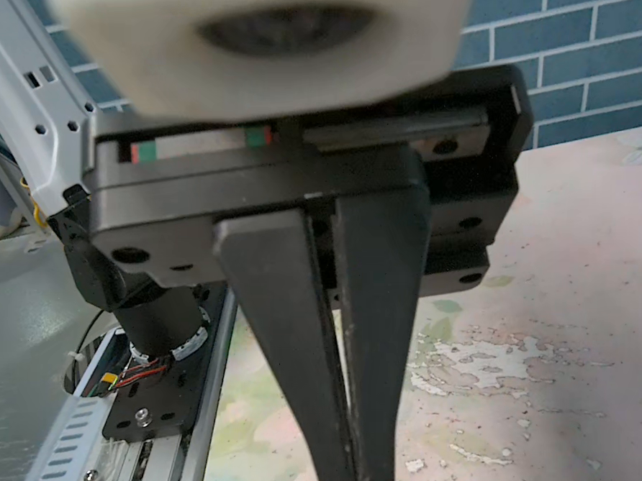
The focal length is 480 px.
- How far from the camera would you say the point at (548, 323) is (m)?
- It's 0.368 metres away.
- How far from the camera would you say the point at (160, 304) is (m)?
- It's 0.411 metres away.
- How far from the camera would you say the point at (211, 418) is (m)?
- It's 0.377 metres away.
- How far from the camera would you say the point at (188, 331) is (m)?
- It's 0.431 metres away.
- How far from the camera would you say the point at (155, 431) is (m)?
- It's 0.367 metres away.
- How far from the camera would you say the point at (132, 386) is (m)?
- It's 0.410 metres away.
